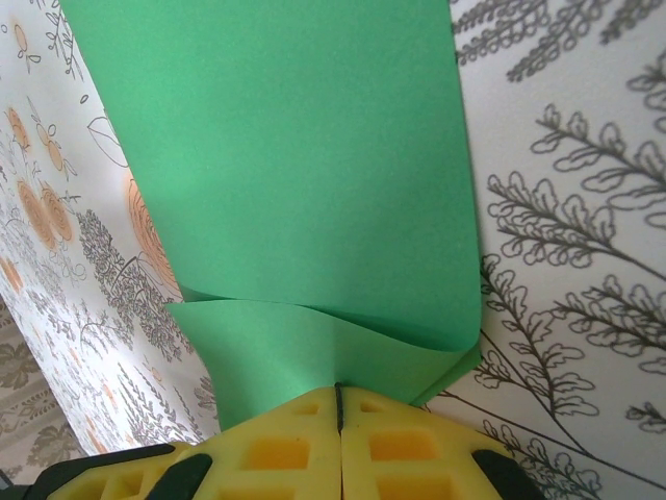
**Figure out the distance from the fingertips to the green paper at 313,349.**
That's about 1.4 cm.

